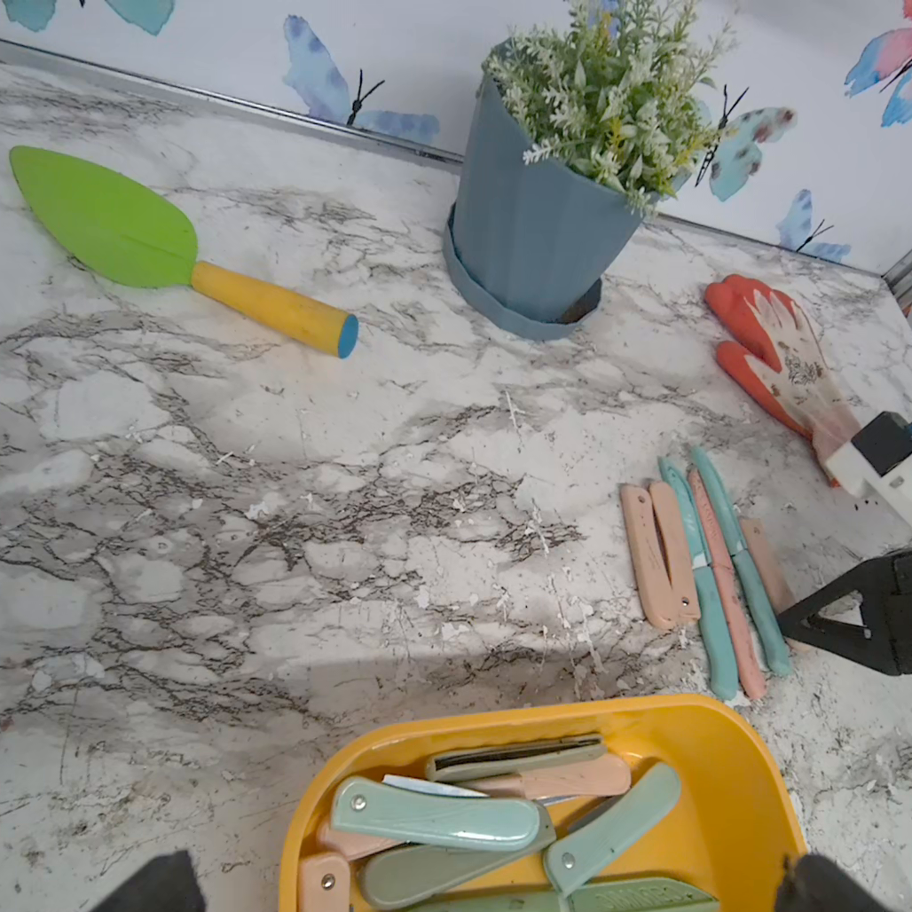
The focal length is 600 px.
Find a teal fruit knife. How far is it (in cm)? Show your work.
Pixel: (762, 611)
Opposite edges: (701, 448), (785, 676)
Size in the image = √((785 − 701)² + (676 − 448)²) = 243 px
Physical size ≈ 17.0 cm
Depth = focal length × physical size / size in the image = 600 × 17.0 / 243 = 42.0 cm
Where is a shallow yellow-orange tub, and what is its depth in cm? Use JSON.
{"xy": [727, 837], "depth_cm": 32.8}
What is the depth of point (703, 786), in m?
0.339
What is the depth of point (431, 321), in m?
0.433
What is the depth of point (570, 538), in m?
0.402
